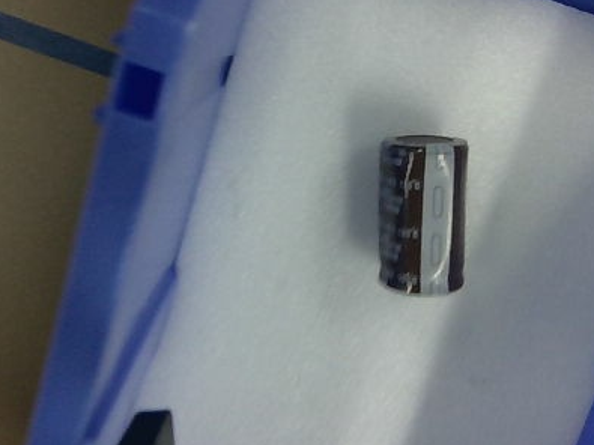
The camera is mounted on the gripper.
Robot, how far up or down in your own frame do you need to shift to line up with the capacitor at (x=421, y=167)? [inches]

Up by 1.9 in

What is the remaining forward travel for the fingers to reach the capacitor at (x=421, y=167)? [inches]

3.7 in

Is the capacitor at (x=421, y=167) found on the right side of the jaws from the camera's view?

Yes

